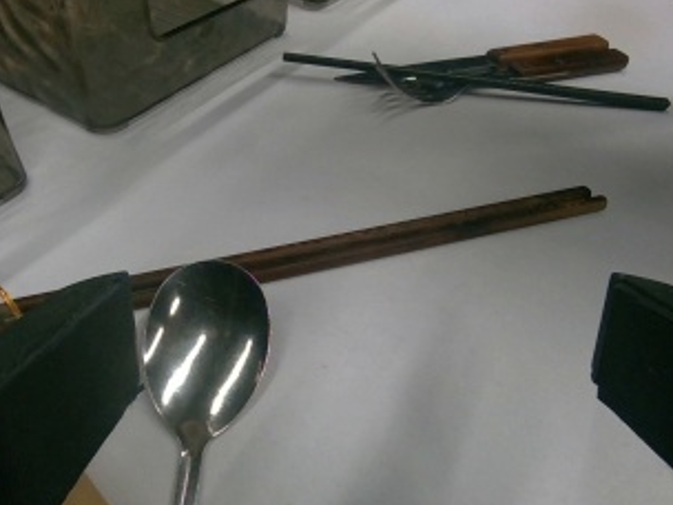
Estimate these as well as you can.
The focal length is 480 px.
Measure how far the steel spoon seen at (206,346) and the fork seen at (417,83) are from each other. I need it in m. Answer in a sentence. I get 0.203m.
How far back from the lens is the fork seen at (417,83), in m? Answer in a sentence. It's about 0.275m away.
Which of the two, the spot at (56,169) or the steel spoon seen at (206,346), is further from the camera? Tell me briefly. The spot at (56,169), by depth.
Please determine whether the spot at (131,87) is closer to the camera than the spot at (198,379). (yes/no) no
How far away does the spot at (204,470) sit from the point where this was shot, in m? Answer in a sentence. That's 0.126m.
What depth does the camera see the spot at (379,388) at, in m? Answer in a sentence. It's roughly 0.151m from the lens.
